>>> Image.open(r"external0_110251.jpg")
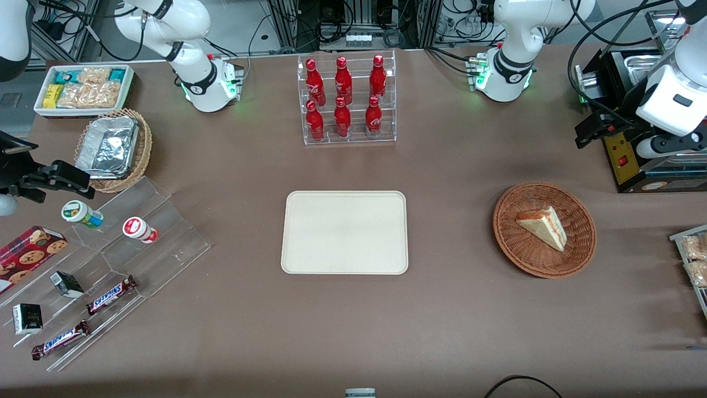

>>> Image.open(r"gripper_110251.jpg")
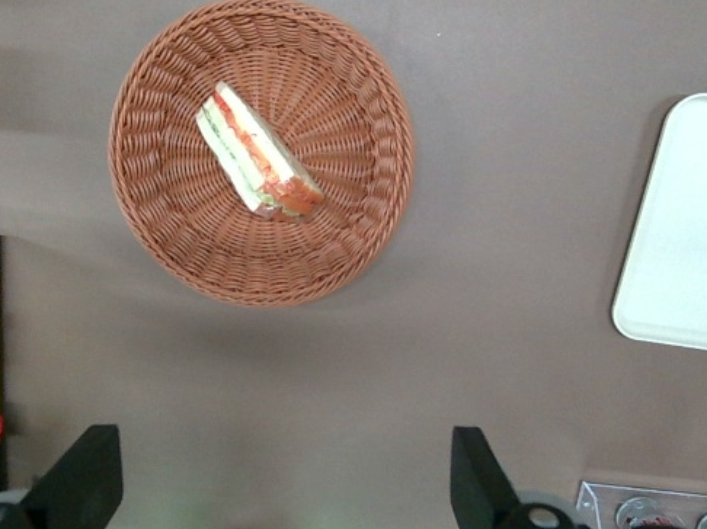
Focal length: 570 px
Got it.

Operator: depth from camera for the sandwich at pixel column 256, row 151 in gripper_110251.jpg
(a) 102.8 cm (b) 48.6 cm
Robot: (b)
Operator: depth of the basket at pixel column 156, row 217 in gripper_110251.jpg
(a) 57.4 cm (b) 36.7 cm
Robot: (a)
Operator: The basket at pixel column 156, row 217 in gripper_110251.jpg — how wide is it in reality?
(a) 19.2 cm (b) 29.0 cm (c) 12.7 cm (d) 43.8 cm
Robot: (b)
